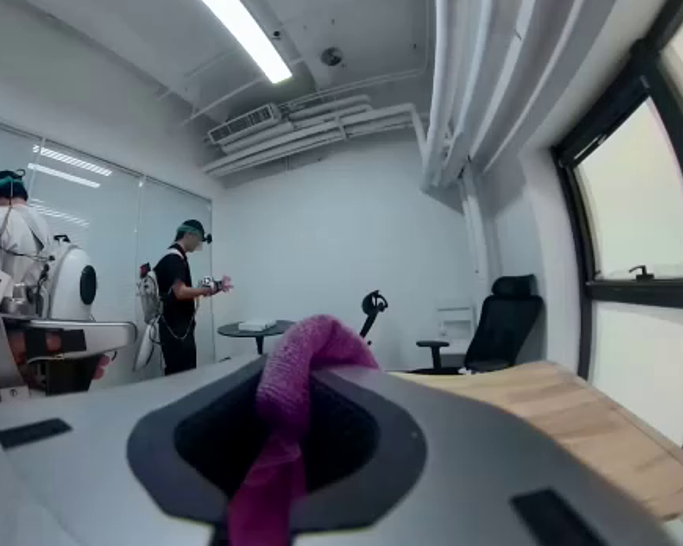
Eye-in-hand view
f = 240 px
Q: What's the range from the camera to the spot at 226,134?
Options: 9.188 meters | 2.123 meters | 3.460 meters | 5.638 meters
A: 2.123 meters
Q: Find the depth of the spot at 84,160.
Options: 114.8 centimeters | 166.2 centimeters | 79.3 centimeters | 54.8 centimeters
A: 114.8 centimeters
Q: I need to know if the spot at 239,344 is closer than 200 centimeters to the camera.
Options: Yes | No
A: No
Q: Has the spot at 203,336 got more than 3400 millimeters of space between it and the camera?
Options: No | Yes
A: No
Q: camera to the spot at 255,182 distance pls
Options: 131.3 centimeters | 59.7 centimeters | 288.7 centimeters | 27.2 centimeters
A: 288.7 centimeters
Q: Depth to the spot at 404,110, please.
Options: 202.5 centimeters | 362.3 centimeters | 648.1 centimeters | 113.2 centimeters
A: 202.5 centimeters
